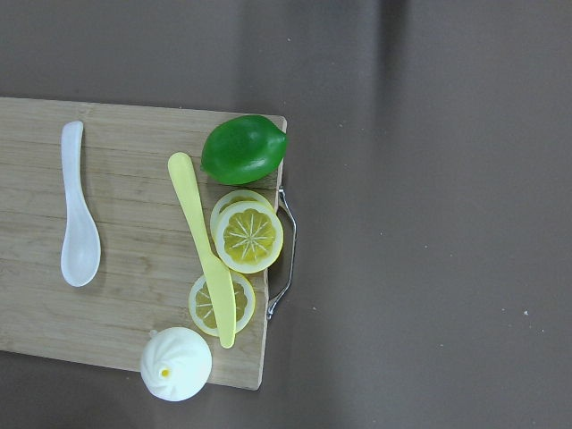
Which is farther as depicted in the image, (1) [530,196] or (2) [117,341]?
(2) [117,341]

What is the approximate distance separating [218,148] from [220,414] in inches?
9.44

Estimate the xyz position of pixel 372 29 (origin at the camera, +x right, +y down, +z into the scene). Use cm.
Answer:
(7.6, -16.3, 36.6)

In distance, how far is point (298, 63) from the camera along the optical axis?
373mm

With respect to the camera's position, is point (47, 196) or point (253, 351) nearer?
point (253, 351)

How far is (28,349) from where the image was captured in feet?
1.252

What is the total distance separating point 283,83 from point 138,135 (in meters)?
0.140

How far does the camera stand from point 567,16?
0.346 metres

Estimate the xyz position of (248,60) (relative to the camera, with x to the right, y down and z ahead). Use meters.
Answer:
(-0.035, -0.140, 0.379)

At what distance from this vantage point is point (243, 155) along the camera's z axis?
0.316 metres

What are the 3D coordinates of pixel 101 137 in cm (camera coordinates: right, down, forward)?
(-16.9, -6.9, 37.7)

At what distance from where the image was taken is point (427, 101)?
0.359 meters

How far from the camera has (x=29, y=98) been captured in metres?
0.404

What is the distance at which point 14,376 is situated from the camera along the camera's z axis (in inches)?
15.61

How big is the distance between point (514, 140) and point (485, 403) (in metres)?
0.225

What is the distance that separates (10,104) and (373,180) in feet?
1.139

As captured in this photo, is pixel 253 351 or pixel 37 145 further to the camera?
pixel 37 145

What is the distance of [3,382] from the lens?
398 millimetres

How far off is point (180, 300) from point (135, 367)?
74mm

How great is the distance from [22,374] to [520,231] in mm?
476

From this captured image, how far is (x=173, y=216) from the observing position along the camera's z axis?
36.7 cm
